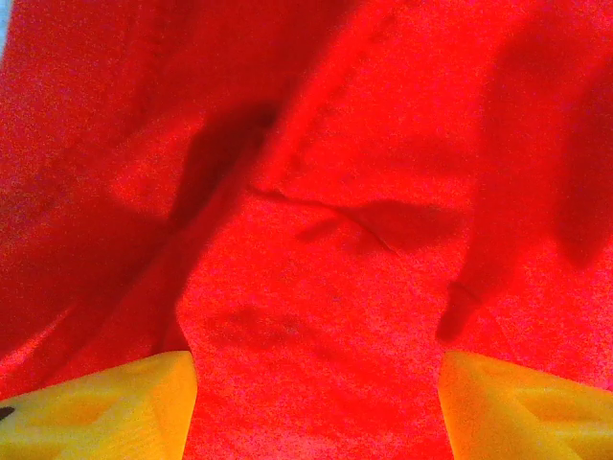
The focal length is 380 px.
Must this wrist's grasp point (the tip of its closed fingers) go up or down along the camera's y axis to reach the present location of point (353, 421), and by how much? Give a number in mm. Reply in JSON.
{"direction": "down", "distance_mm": 18}

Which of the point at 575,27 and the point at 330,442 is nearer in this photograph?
the point at 575,27

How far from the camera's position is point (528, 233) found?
0.306 feet

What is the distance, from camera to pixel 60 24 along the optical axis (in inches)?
2.75

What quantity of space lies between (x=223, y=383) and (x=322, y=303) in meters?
0.032

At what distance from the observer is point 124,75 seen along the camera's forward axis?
7.4 cm

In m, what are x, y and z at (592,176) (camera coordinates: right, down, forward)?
(0.067, -0.013, 0.088)

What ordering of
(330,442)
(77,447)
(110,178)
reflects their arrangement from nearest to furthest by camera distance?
(77,447) < (110,178) < (330,442)

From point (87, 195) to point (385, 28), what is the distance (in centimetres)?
6.9

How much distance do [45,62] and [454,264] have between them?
96mm

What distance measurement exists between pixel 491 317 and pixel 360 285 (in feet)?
0.122

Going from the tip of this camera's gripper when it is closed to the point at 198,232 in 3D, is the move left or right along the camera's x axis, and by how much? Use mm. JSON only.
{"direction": "left", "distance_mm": 27}

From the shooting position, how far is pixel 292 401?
3.87 inches

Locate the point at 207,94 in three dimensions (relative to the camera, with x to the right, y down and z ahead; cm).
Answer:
(-2.1, -2.7, 7.5)

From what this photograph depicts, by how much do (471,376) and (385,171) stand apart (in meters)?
0.046

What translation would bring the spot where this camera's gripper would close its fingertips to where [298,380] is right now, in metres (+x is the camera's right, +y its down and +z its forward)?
(-0.005, 0.004, 0.003)

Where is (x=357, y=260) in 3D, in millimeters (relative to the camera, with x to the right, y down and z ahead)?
(11, 7, 91)

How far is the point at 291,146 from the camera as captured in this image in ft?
0.261

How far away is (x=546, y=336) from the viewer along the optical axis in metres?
0.102

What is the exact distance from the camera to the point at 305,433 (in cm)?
10.3

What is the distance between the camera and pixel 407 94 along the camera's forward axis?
82 millimetres

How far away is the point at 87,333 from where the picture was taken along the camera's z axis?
0.089 m

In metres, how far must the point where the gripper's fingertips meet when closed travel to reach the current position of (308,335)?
0.009

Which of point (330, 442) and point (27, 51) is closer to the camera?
point (27, 51)

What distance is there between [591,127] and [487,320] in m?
0.052

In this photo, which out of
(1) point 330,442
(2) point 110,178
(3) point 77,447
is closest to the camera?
(3) point 77,447

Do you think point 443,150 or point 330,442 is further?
point 330,442
